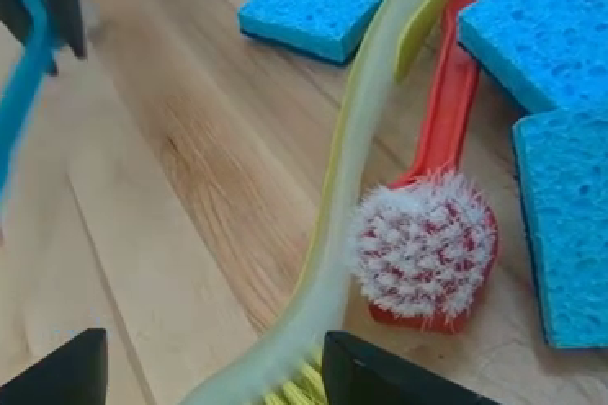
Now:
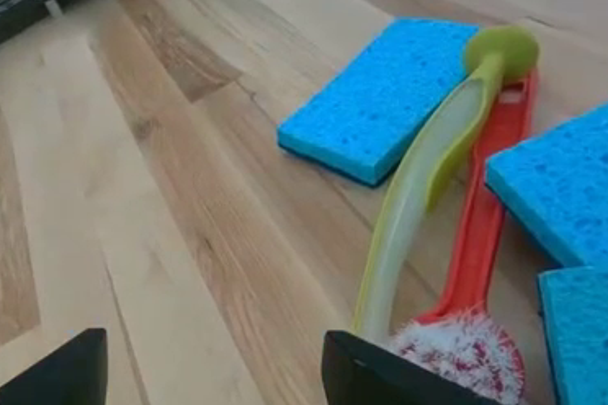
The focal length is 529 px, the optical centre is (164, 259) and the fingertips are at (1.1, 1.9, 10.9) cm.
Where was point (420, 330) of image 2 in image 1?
[388, 195]
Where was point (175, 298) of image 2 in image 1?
[140, 202]
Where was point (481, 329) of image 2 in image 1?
[452, 186]
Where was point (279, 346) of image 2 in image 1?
[247, 237]
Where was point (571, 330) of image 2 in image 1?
[546, 180]
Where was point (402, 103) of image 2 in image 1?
out of view
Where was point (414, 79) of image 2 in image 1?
out of view
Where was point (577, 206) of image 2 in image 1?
[556, 51]
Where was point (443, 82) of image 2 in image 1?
out of view
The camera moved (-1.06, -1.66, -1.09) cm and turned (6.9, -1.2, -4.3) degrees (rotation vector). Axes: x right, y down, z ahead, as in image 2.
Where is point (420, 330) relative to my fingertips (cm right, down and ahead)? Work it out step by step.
Same point in image 1: (388, 195)
Lens distortion: small
Corrected for the turn = (388, 195) rotated by (-6.9, 1.2, 4.3) degrees = (402, 276)
Disparity in y = 276 - 330 = -54 px
Pixels from centre = 276 - 259 = 17 px
Depth = (focal length × move down - pixels from centre × move ahead) / disparity = (529 × (-1.66) - 17 × (-1.09)) / (-54) = (-878.14 - (-18.53)) / (-54) = -859.61 / (-54) = 15.9 cm
Right of the camera = (x - centre x) × depth / focal length = (420 - 164) × 15.9 / 529 = 7.7 cm
Down from the camera = (y - centre y) × depth / focal length = (330 - 259) × 15.9 / 529 = 2.1 cm
From the fingertips = (right, down, depth) - fingertips = (7.7, 2.1, 15.9) - (1.1, 1.9, 10.9) = (6.6, 0.2, 5.0) cm
Between the fingers? no
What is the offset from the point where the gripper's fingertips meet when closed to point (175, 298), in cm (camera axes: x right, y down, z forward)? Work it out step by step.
Same point in image 1: (140, 202)
Lens distortion: small
Corrected for the turn = (140, 202) rotated by (-6.9, 1.2, 4.3) degrees = (153, 265)
Disparity in y = 265 - 298 = -33 px
Pixels from centre = 265 - 259 = 6 px
Depth = (focal length × move down - pixels from centre × move ahead) / disparity = (529 × (-1.66) - 6 × (-1.09)) / (-33) = (-878.14 - (-6.54)) / (-33) = -871.6 / (-33) = 26.4 cm
Right of the camera = (x - centre x) × depth / focal length = (175 - 164) × 26.4 / 529 = 0.5 cm
Down from the camera = (y - centre y) × depth / focal length = (298 - 259) × 26.4 / 529 = 1.9 cm
From the fingertips = (right, down, depth) - fingertips = (0.5, 1.9, 26.4) - (1.1, 1.9, 10.9) = (-0.6, 0.0, 15.5) cm
Between the fingers? no
